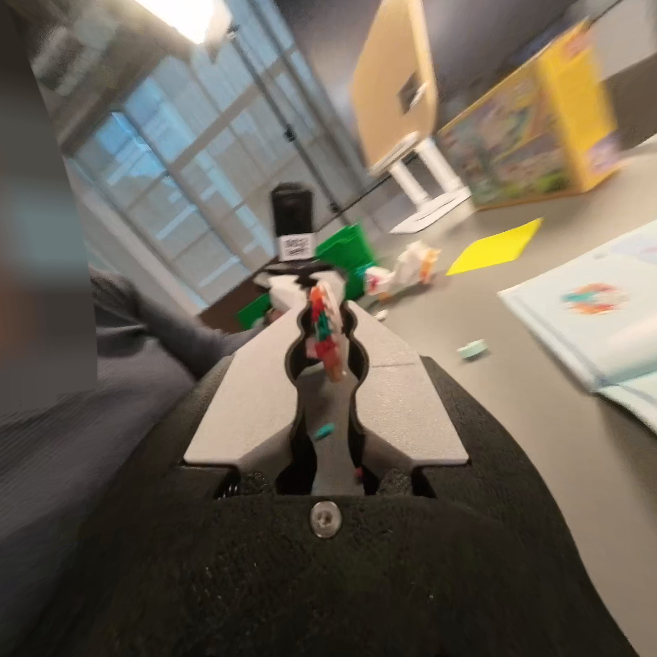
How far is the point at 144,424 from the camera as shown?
0.29m

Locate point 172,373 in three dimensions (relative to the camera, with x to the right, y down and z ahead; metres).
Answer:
(-0.200, 0.057, 0.353)

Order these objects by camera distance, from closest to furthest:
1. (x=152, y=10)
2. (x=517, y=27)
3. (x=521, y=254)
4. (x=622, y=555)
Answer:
(x=622, y=555) → (x=521, y=254) → (x=152, y=10) → (x=517, y=27)

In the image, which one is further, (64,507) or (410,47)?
(410,47)

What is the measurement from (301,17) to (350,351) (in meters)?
1.81

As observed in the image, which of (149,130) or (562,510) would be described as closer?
(562,510)

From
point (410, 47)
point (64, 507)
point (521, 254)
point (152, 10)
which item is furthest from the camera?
point (152, 10)

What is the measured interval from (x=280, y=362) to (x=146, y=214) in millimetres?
3780

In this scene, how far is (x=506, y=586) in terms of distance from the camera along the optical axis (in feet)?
0.14

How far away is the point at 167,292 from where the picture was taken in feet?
10.69

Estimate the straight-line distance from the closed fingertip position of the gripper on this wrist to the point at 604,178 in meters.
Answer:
0.35

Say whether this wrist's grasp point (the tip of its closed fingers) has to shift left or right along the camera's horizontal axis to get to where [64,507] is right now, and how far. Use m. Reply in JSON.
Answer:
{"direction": "left", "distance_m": 0.208}

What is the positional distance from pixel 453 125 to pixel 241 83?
10.012ft

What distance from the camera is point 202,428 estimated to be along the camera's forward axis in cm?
7.1

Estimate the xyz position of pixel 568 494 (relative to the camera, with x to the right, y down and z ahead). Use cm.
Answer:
(9.7, 6.8, 11.2)

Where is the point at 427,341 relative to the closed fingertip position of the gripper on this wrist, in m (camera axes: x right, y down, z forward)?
(0.093, 0.026, 0.103)

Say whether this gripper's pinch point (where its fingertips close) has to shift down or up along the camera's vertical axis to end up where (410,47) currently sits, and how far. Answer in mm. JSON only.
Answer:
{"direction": "up", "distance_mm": 460}

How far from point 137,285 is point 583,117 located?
375.5 cm

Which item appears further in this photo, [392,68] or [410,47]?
[392,68]

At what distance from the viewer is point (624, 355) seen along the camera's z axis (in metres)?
0.14

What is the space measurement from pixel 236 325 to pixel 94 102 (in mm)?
2365

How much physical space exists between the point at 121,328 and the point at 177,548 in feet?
1.19

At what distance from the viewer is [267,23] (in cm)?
234.5

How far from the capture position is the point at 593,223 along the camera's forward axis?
24.6 cm

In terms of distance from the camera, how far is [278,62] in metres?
2.45

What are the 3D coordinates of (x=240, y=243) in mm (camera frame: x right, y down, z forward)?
(-995, -960, 3124)

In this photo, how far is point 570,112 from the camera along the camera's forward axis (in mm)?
271
